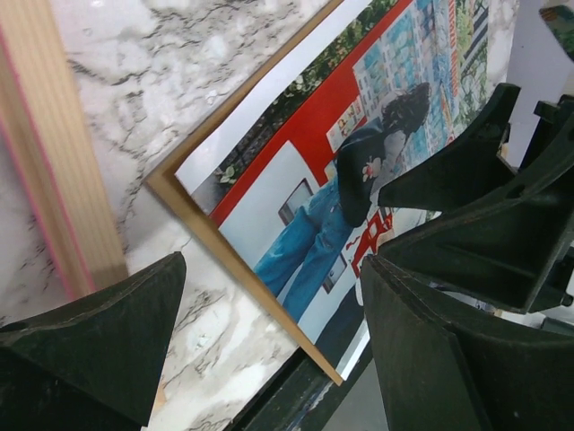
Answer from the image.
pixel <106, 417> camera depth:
8.3 cm
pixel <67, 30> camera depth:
12.0 cm
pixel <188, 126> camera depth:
16.4 cm
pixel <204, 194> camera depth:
17.0 cm
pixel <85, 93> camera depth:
12.9 cm
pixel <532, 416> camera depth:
5.1 cm
